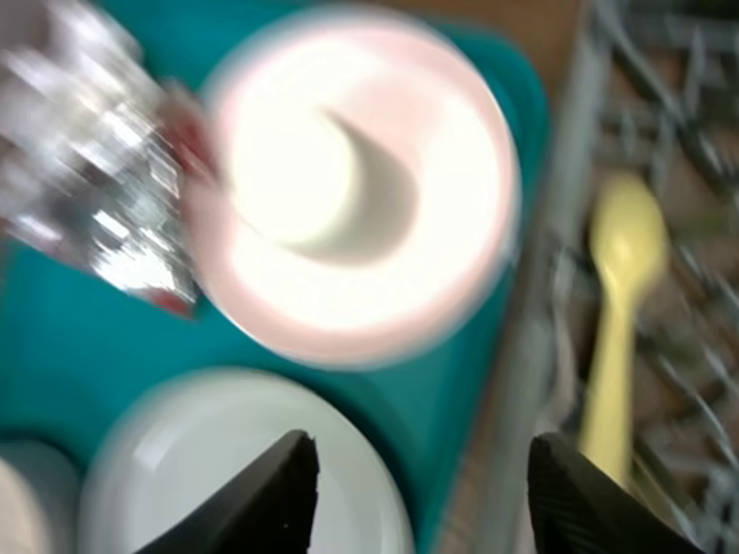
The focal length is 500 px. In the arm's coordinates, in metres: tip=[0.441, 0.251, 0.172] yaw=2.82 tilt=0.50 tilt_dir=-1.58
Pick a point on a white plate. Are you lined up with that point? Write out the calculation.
White plate: at (207, 420)
Where the gripper would land: (475, 355)
Gap right in the picture: about -0.153 m
Gap up in the picture: about -0.041 m
Picture right, in the arm's axes = (cos(yaw), sin(yaw)) = (cos(2.82), sin(2.82)) = (-0.949, 0.316)
Picture up, in the arm's axes = (-sin(yaw), cos(yaw)) = (-0.316, -0.949)
Move = gap right * picture right + gap up * picture up = -0.153 * (-0.949, 0.316) + (-0.041) * (-0.316, -0.949) = (0.158, -0.009) m
New position = tip + move = (0.441, 0.251) + (0.158, -0.009) = (0.599, 0.242) m
Distance to move = sqrt(0.158^2 + (-0.009)^2) = 0.158 m
Lined up (within 0.02 m)? 0.158 >= 0.02, so no
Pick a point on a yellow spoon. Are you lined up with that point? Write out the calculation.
Yellow spoon: at (628, 236)
Where the gripper would land: (475, 355)
Gap right in the picture: about 0.069 m
Gap up in the picture: about 0.058 m
Picture right, in the arm's axes = (cos(yaw), sin(yaw)) = (cos(2.82), sin(2.82)) = (-0.949, 0.316)
Picture up, in the arm's axes = (-sin(yaw), cos(yaw)) = (-0.316, -0.949)
Move = gap right * picture right + gap up * picture up = 0.069 * (-0.949, 0.316) + 0.058 * (-0.316, -0.949) = (-0.084, -0.033) m
New position = tip + move = (0.441, 0.251) + (-0.084, -0.033) = (0.357, 0.218) m
Distance to move = sqrt((-0.084)^2 + (-0.033)^2) = 0.090 m
Lined up (within 0.02 m)? 0.090 >= 0.02, so no
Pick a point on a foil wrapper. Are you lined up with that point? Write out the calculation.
Foil wrapper: at (83, 190)
Where the gripper would land: (475, 355)
Gap right in the picture: about -0.194 m
Gap up in the picture: about 0.084 m
Picture right, in the arm's axes = (cos(yaw), sin(yaw)) = (cos(2.82), sin(2.82)) = (-0.949, 0.316)
Picture up, in the arm's axes = (-sin(yaw), cos(yaw)) = (-0.316, -0.949)
Move = gap right * picture right + gap up * picture up = -0.194 * (-0.949, 0.316) + 0.084 * (-0.316, -0.949) = (0.158, -0.141) m
New position = tip + move = (0.441, 0.251) + (0.158, -0.141) = (0.599, 0.110) m
Distance to move = sqrt(0.158^2 + (-0.141)^2) = 0.212 m
Lined up (within 0.02 m)? 0.212 >= 0.02, so no
